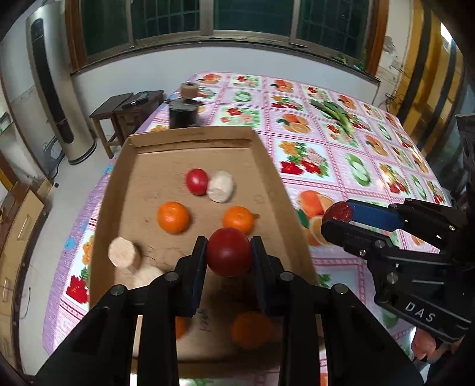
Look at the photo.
<question>Which of the dark red round fruit at <228, 249> and the pale cylindrical chunk at <124, 255> is at the front, depth-wise?
A. the pale cylindrical chunk
B. the dark red round fruit</question>
<answer>B</answer>
<question>What's the distance between the pale cylindrical chunk at <124, 255> and the cardboard tray at <154, 162>?
A. 8.8 cm
B. 15.6 cm</question>
<answer>B</answer>
<question>Wider than 1.2 cm? I mean the dark red round fruit at <228, 249>.
A. Yes
B. No</question>
<answer>A</answer>
<question>How far does the camera sit from the cardboard tray at <154, 162>?
A. 26.4 cm
B. 12.3 cm</question>
<answer>A</answer>
